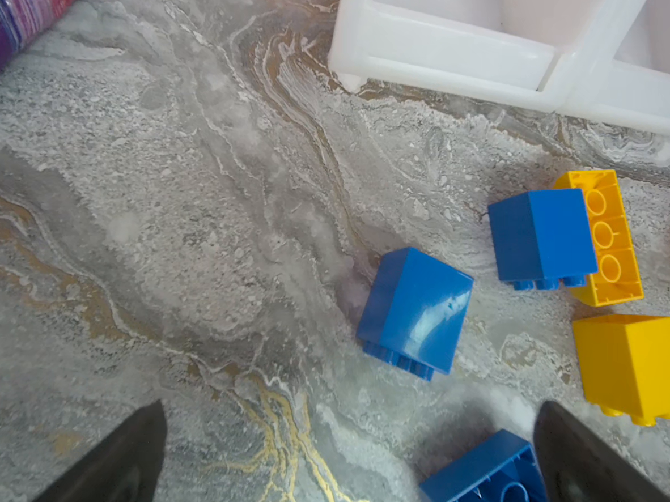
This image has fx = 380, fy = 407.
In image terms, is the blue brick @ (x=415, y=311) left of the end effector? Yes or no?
no
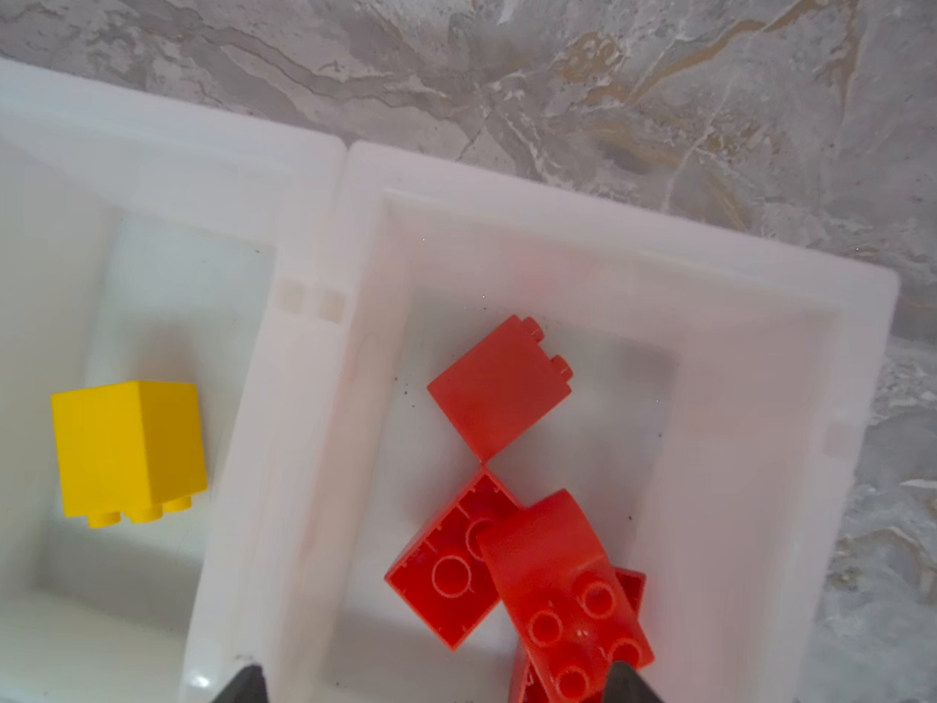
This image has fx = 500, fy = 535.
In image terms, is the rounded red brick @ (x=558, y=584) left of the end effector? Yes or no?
no
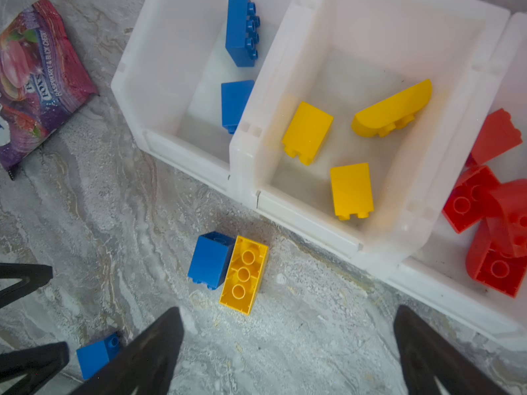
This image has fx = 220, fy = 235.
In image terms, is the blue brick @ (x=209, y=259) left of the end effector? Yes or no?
yes
